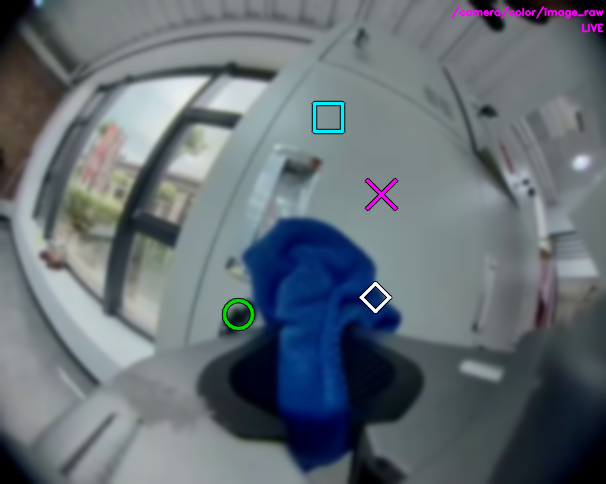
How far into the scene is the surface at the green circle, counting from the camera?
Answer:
9.5 cm
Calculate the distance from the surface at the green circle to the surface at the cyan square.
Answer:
18.8 cm
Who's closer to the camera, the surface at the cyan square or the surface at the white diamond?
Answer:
the surface at the white diamond
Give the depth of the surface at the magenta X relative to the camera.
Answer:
12.9 cm
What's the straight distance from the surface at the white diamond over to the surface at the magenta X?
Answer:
9.0 cm
